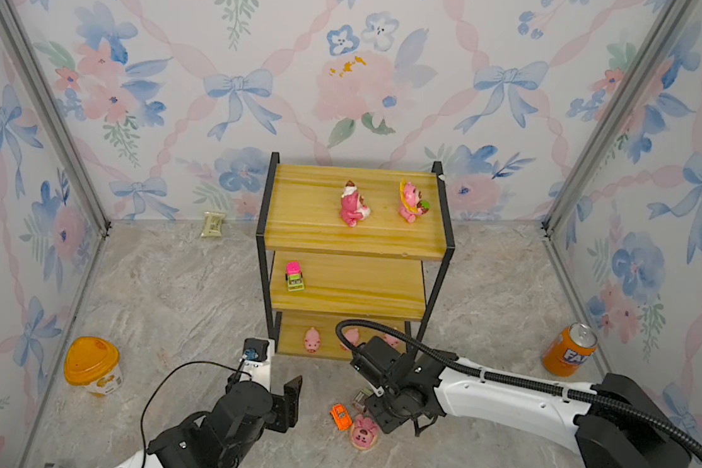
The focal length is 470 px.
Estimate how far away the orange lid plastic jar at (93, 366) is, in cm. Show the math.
Edge pixels: (93, 336), (93, 395)
Actual span ≈ 11.0 cm
Span in pixels = 395 - 336 = 59 px
Distance from the camera = focal length * actual span / span in pixels = 470 * 11.0 / 59 = 87.6 cm
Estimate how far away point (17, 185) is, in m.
0.908
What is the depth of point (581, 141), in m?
1.072
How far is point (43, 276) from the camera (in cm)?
100.5
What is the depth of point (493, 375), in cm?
56.9
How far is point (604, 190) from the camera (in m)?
1.065
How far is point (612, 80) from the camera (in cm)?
95.8
